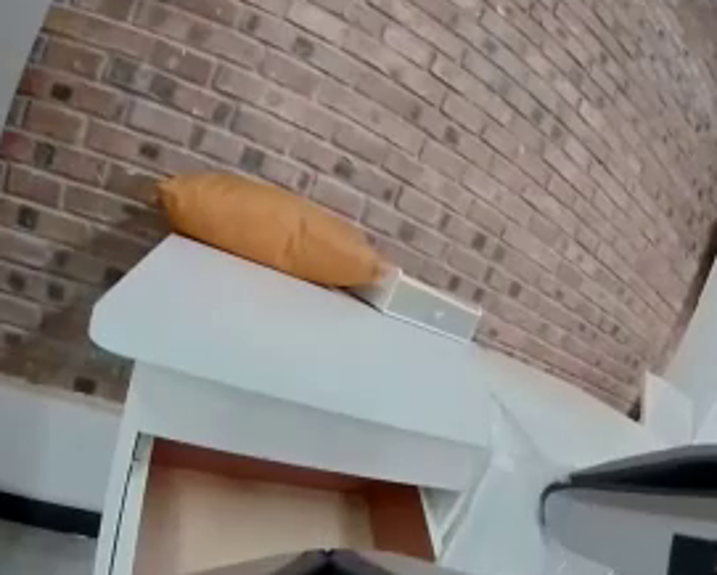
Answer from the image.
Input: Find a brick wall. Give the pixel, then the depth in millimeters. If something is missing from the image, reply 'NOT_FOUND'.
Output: (x=472, y=30), 851 millimeters
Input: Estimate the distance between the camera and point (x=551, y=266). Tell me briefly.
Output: Somewhere near 1106 millimeters.
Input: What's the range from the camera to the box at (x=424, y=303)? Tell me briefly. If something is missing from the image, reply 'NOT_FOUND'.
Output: Roughly 751 millimeters from the viewpoint.
